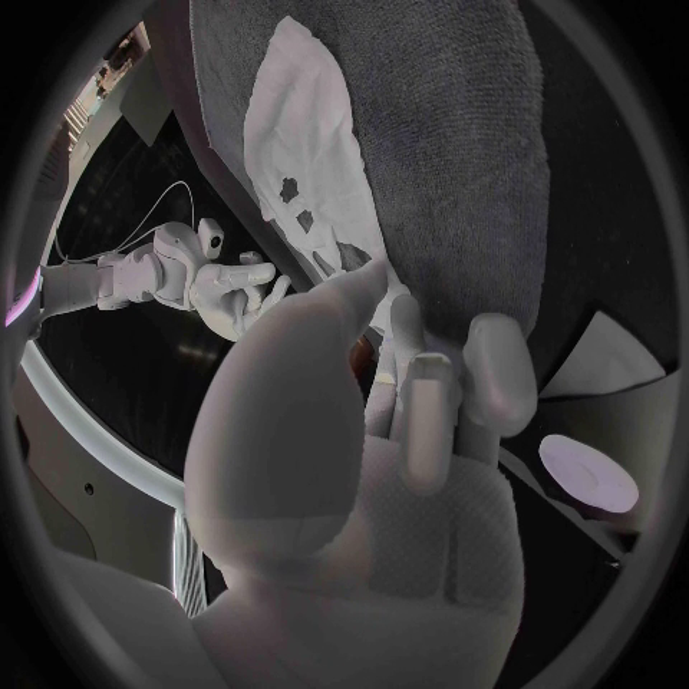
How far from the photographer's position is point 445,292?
100 mm

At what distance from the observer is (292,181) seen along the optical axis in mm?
128

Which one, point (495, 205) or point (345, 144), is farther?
point (345, 144)

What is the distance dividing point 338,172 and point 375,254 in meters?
0.051

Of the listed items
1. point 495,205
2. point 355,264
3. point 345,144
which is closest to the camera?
point 495,205

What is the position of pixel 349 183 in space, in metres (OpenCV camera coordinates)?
(0.002, -0.072, 0.092)

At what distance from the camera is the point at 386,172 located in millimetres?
71

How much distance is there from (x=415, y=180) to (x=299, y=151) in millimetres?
77

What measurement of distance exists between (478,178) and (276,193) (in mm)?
179

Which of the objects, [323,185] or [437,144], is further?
[323,185]

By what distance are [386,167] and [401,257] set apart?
0.048 m

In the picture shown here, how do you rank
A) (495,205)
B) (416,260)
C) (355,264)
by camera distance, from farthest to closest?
1. (355,264)
2. (416,260)
3. (495,205)

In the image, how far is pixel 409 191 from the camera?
0.233 feet

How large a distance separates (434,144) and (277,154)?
11.7 centimetres

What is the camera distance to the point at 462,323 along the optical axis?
10.6 centimetres

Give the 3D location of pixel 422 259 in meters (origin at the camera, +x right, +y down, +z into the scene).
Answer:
(0.042, -0.039, 0.097)

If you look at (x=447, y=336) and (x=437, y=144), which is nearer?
(x=437, y=144)

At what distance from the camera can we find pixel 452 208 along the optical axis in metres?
0.061

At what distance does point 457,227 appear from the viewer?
6.6 centimetres

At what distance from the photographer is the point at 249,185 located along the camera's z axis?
205 mm

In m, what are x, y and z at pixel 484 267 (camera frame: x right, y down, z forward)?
(0.059, -0.027, 0.068)

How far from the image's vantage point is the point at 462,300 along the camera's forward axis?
93 mm

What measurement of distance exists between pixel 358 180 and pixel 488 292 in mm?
78
